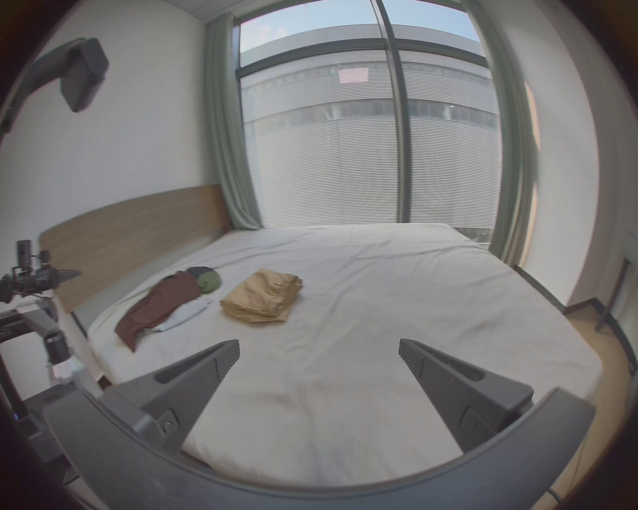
(1) Which is the closer of the two, the spot at pixel (222,291) or the spot at pixel (349,225)?
Solution: The spot at pixel (222,291)
(2) Find the real distance, not the image one, between the spot at pixel (443,340) and the spot at pixel (180,329).
Solution: 0.753 m
(3) Given 1 m, is the spot at pixel (376,291) nearer the camera than that? Reply YES or NO.
Solution: YES
(4) what depth is the spot at pixel (332,144) at
Solution: 1.296 m
(5) The spot at pixel (332,144) to the spot at pixel (376,291), how far?
Solution: 1.295 m
